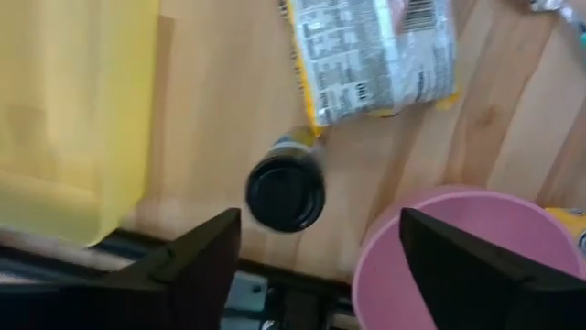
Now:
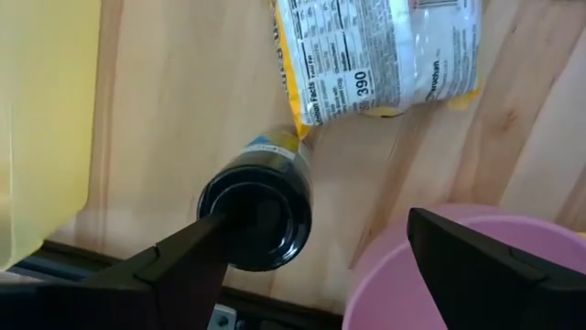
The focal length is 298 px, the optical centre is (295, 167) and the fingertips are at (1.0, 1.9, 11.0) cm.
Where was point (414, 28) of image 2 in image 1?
[400, 50]
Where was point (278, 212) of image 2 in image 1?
[301, 189]
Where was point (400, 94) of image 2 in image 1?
[393, 99]
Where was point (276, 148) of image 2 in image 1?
[297, 145]
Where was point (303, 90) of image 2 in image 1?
[316, 99]
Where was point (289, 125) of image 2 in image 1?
[306, 126]
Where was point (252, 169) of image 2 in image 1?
[280, 160]
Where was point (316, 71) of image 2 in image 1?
[326, 84]
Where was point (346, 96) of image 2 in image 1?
[351, 102]
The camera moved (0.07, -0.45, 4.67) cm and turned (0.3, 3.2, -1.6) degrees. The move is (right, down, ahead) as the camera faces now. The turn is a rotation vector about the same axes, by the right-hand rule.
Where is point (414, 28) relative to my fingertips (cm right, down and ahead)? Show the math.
Same point in image 1: (400, 50)
Lens distortion: small
Without the rotation = (400, 50) rotated by (-0.3, -3.2, 1.6) degrees = (385, 57)
Shift in x = 385 - 414 = -29 px
Pixels from centre = 385 - 295 = 90 px
Depth = (focal length * move right - pixels from centre * move ahead) / shift = (298 * 0.07 - 90 * 4.67) / (-29) = (20.86 - 420.3) / (-29) = -399.44 / (-29) = 13.8 cm
Right of the camera = (x - centre x) * depth / focal length = (414 - 295) * 13.8 / 298 = 5.5 cm
Down from the camera = (y - centre y) * depth / focal length = (28 - 167) * 13.8 / 298 = -6.4 cm
Offset = (right, down, depth) - fingertips = (5.5, -6.4, 13.8) - (1.0, 1.9, 11.0) = (4.5, -8.3, 2.8) cm
Between the fingers? no
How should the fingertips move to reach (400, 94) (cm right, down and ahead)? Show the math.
Same point in image 1: (393, 99)
Lens distortion: small
Without the rotation = (393, 99) rotated by (-0.3, -3.2, 1.6) degrees = (377, 104)
Shift in x = 377 - 400 = -23 px
Pixels from centre = 377 - 295 = 82 px
Depth = (focal length * move right - pixels from centre * move ahead) / shift = (298 * 0.07 - 82 * 4.67) / (-23) = (20.86 - 382.94) / (-23) = -362.08 / (-23) = 15.7 cm
Right of the camera = (x - centre x) * depth / focal length = (400 - 295) * 15.7 / 298 = 5.5 cm
Down from the camera = (y - centre y) * depth / focal length = (94 - 167) * 15.7 / 298 = -3.8 cm
Offset = (right, down, depth) - fingertips = (5.5, -3.8, 15.7) - (1.0, 1.9, 11.0) = (4.5, -5.7, 4.7) cm
Between the fingers? no
